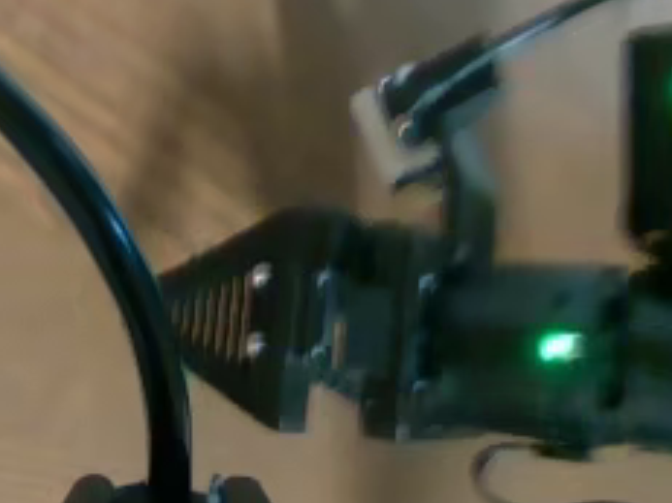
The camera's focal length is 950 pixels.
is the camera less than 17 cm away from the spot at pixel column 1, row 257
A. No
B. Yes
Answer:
A
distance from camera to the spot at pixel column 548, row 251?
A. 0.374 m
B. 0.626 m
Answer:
B
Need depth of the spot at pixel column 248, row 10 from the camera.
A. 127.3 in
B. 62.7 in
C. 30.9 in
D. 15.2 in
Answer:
D
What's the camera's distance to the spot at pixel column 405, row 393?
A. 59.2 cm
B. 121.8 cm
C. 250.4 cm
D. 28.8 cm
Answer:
D
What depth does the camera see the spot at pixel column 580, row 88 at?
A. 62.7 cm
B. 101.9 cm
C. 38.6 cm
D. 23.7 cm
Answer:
A
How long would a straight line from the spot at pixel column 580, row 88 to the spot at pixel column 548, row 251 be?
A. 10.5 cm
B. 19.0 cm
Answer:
A
